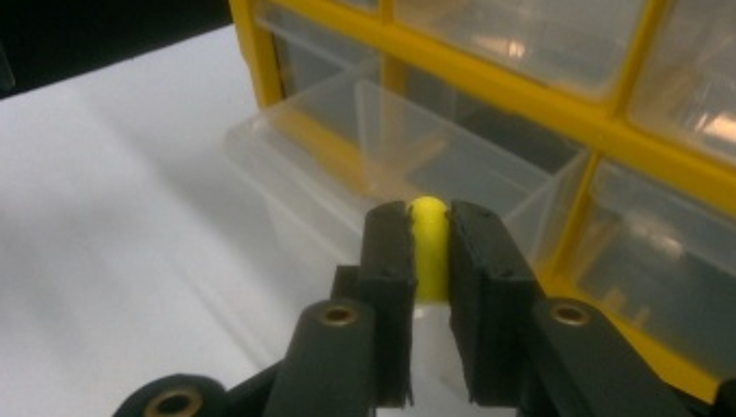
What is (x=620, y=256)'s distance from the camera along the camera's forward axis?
0.20m

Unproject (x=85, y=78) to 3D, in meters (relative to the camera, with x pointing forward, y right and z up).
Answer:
(0.453, -0.268, 0.123)

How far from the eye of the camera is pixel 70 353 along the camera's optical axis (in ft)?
0.80

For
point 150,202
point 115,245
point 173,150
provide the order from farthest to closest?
point 173,150 > point 150,202 > point 115,245

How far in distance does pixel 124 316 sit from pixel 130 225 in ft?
0.24

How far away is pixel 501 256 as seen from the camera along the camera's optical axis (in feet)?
0.26

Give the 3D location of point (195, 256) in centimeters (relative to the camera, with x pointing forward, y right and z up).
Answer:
(29.0, -10.5, -2.9)

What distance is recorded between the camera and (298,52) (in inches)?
12.47

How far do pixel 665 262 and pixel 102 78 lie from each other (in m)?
0.48

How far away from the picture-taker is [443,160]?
0.22m

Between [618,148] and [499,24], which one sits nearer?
[618,148]

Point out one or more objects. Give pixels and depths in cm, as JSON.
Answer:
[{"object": "small rounded yellow peg", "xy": [426, 249], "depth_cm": 9.6}]

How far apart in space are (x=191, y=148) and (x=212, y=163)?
0.03 m

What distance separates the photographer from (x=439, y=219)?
9.9 centimetres

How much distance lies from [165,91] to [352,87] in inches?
10.49

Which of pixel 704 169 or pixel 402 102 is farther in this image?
pixel 402 102

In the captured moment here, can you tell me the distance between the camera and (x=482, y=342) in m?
0.07

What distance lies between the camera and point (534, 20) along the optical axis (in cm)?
18.0
